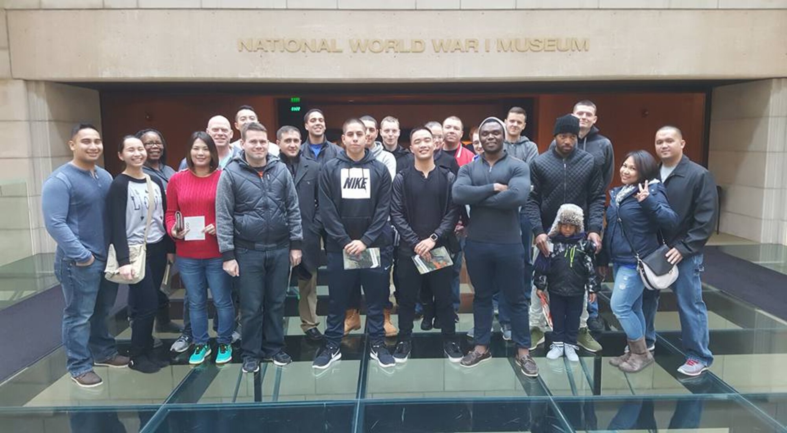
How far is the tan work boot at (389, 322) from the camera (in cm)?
524.6
